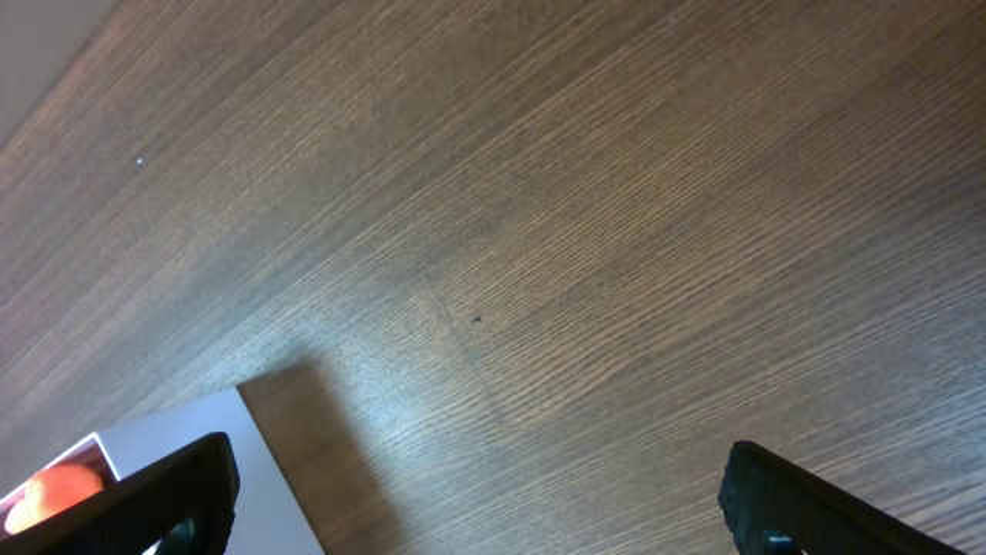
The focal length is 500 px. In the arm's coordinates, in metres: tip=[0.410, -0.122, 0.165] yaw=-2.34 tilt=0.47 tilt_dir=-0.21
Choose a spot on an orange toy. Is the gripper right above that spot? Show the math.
Orange toy: pixel (63, 484)
Going straight down, the gripper lands at: (576, 331)
Error right in the picture ≈ -0.264 m
Error up in the picture ≈ -0.086 m
Picture right, in the arm's axes = (cos(yaw), sin(yaw)) = (cos(-2.34), sin(-2.34)) = (-0.696, -0.718)
Picture up, in the arm's axes = (-sin(yaw), cos(yaw)) = (0.718, -0.696)
Move = error right * picture right + error up * picture up = -0.264 * (-0.696, -0.718) + (-0.086) * (0.718, -0.696) = (0.122, 0.249) m
New position = tip + move = (0.410, -0.122) + (0.122, 0.249) = (0.532, 0.127) m
Distance to move = sqrt(0.122^2 + 0.249^2) = 0.277 m
Lined up (within 0.02 m)? 0.277 >= 0.02, so no
